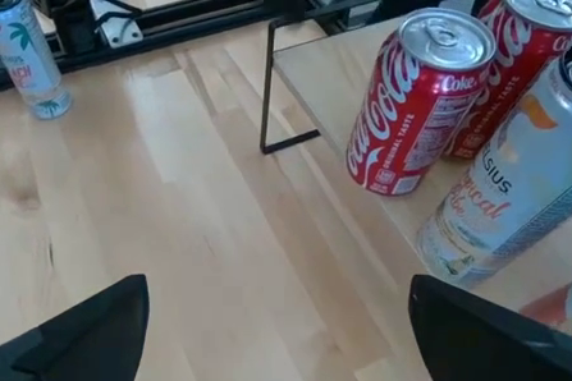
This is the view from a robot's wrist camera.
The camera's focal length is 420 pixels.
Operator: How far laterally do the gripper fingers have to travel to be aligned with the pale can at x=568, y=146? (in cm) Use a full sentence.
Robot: Measured left/right from the fingertips, the pale can at x=568, y=146 sits 13.0 centimeters right.
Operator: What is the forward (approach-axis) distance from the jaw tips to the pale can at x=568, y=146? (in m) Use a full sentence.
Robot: The approach depth from the fingertips to the pale can at x=568, y=146 is about 0.083 meters.
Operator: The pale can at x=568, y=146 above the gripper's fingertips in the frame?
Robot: Yes.
